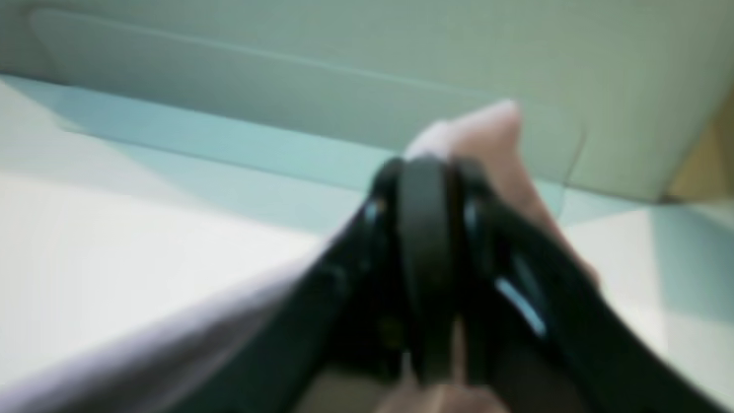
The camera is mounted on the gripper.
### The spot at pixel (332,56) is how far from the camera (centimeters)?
47 centimeters

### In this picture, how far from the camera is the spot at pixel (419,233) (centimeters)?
9 centimeters

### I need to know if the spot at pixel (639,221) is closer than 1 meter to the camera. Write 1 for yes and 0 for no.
1

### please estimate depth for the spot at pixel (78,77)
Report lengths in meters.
0.59 meters

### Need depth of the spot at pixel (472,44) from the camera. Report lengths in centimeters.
41 centimeters

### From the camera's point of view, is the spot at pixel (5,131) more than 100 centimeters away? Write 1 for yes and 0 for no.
0

